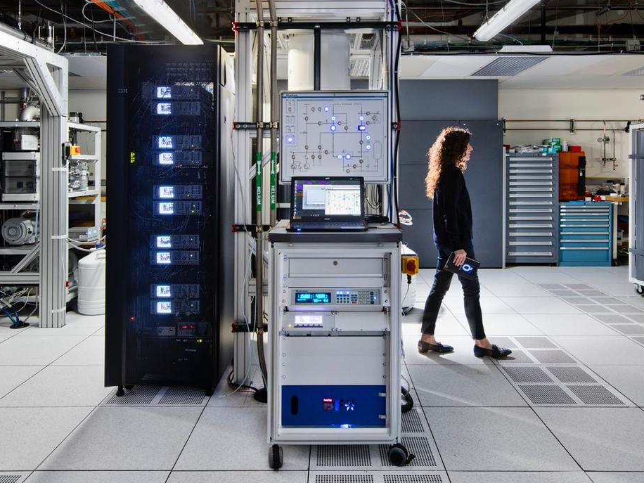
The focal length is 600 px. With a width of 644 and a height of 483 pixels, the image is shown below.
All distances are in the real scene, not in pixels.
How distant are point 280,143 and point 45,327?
2.91 m

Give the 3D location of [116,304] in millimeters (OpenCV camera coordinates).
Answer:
(-1068, 327, 3156)

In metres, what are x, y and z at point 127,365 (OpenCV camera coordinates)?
(-1.01, 0.65, 3.18)

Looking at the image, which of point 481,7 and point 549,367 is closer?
point 549,367

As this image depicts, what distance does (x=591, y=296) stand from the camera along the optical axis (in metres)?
5.98

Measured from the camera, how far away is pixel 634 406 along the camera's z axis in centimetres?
301

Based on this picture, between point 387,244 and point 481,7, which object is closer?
point 387,244

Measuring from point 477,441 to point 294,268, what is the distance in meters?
1.11

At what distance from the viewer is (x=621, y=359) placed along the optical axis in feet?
12.5

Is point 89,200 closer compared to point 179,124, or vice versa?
point 179,124

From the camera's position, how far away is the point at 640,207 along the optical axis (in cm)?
590

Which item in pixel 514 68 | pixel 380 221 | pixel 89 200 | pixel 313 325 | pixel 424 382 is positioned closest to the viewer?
pixel 313 325

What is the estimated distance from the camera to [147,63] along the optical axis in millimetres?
3067

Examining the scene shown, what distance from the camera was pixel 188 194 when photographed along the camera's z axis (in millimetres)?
3114

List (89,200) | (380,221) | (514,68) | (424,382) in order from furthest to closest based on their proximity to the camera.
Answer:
(514,68) → (89,200) → (424,382) → (380,221)

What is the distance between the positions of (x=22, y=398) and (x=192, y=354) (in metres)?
0.91

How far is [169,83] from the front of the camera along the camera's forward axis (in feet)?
10.1

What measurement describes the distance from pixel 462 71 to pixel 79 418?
607cm

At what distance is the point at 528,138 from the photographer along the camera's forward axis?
9.10 meters

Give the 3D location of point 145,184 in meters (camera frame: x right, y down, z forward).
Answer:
(-0.91, -0.30, 3.12)

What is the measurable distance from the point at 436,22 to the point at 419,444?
18.0ft

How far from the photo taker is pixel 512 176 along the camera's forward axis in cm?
790

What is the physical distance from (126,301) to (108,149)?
792 mm
